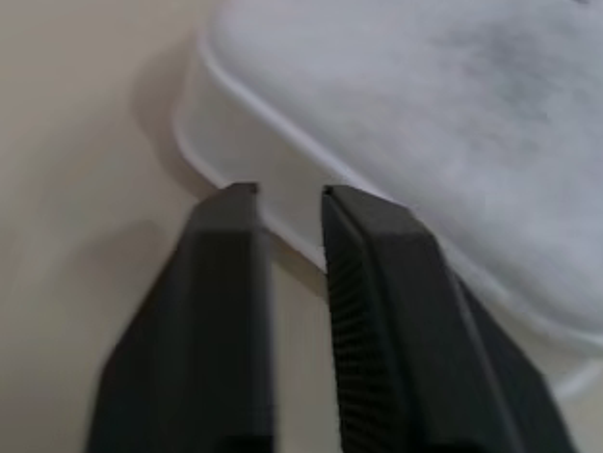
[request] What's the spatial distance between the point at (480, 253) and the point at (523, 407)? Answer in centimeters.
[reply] 4.6
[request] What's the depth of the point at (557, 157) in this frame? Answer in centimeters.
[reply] 11.6
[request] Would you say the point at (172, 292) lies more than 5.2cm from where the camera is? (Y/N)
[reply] Y
